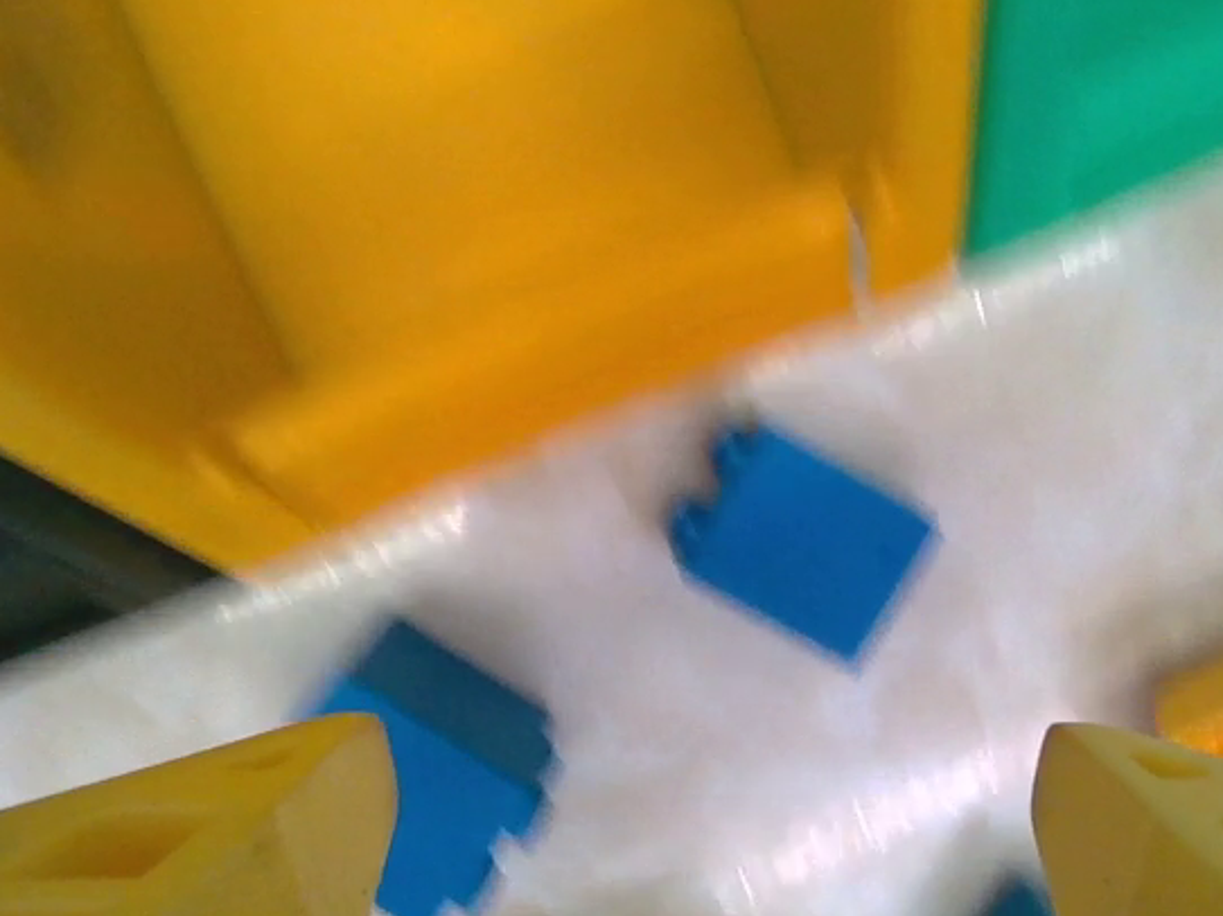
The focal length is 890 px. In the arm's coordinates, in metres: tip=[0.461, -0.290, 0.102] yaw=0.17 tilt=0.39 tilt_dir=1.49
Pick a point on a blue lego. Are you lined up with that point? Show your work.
Blue lego: pixel (799, 540)
Where the gripper would land: (671, 584)
Error right in the image ≈ 0.021 m
Error up in the image ≈ 0.012 m
Image right, in the arm's axes = (cos(yaw), sin(yaw)) = (cos(0.17), sin(0.17)) = (0.986, 0.169)
Image up, in the arm's axes = (-sin(yaw), cos(yaw)) = (-0.169, 0.986)
Move = error right × image right + error up × image up = 0.021 × (0.986, 0.169) + 0.012 × (-0.169, 0.986) = (0.019, 0.015) m
Target = tip + move = (0.461, -0.290) + (0.019, 0.015) = (0.480, -0.275) m
Length of the move = √(0.019² + 0.015²) = 0.024 m
Lined up (within 0.02 m)? 0.024 ≥ 0.02, so no
